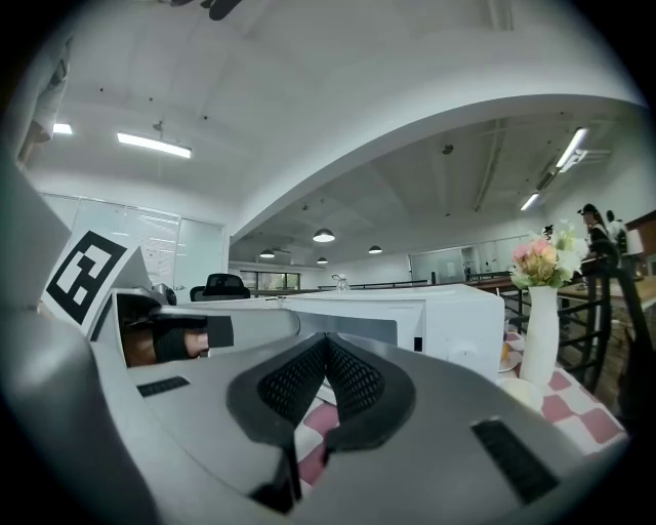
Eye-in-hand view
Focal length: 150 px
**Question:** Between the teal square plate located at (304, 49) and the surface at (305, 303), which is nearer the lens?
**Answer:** not in the image

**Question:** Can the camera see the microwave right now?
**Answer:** yes

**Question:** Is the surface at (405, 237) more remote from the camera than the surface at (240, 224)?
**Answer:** yes

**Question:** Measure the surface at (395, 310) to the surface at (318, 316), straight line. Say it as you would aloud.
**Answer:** thirty-three centimetres

